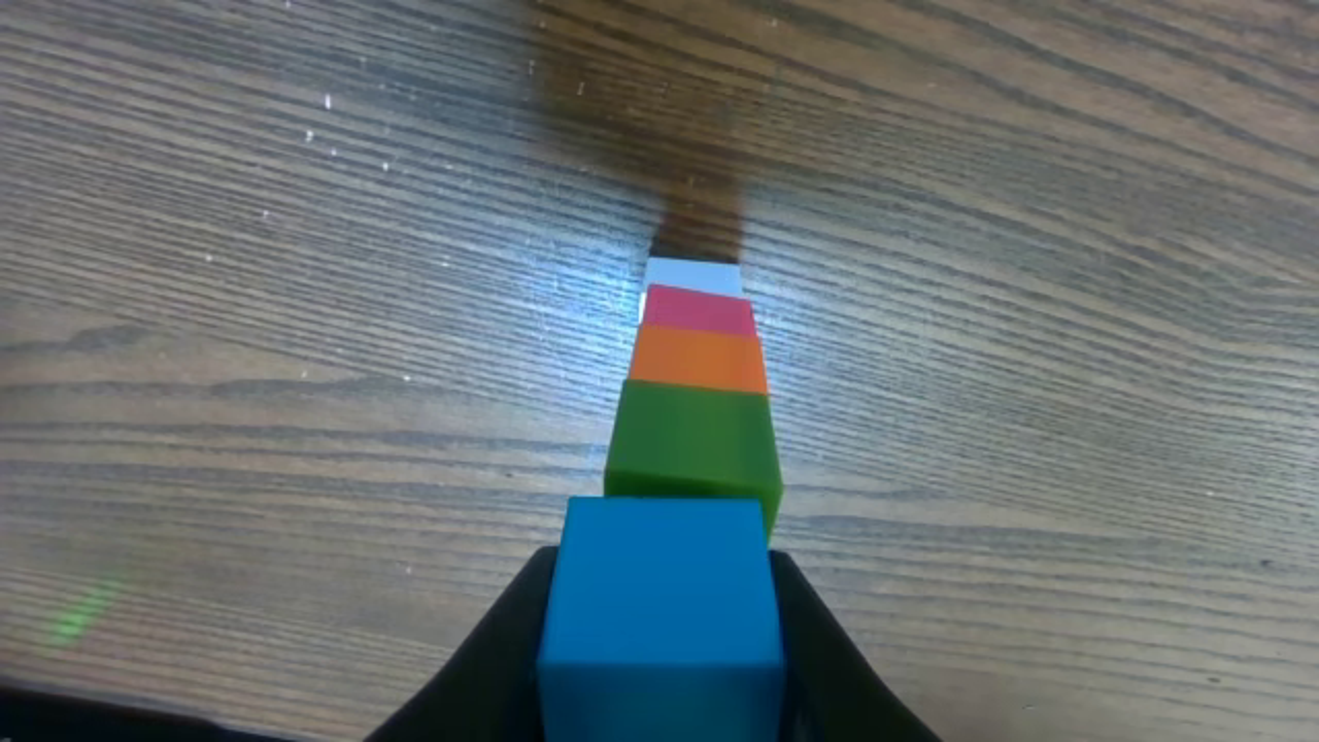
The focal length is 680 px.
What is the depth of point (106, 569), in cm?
25.6
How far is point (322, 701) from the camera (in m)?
0.289
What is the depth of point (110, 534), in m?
0.247
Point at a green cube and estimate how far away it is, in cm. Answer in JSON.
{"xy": [697, 446], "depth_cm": 10.4}
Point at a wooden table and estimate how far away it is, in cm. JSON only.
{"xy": [310, 310], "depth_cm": 20.0}
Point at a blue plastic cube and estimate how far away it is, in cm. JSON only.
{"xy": [660, 588], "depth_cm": 7.8}
